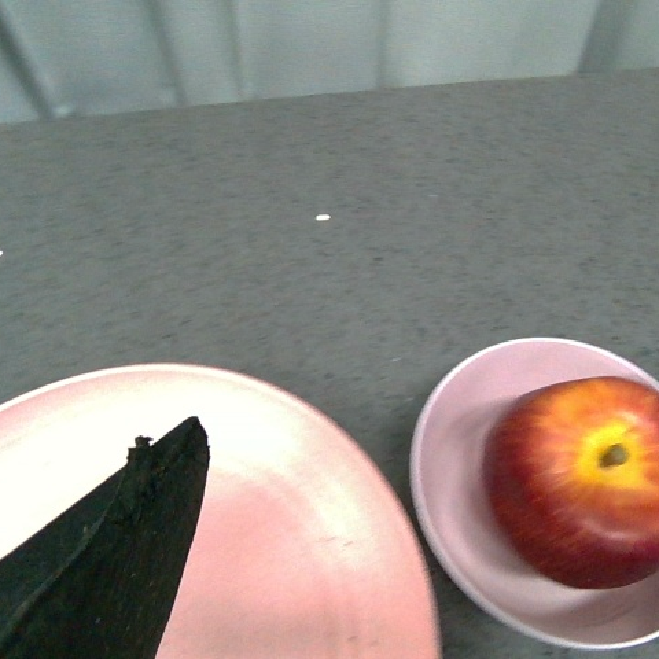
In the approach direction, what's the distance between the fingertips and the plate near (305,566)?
64mm
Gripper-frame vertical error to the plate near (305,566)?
down 120mm
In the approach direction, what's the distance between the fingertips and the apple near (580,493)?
49mm
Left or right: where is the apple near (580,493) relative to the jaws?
right
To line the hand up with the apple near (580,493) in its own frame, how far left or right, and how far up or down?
right 55mm; down 66mm
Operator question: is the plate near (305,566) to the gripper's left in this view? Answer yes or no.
yes
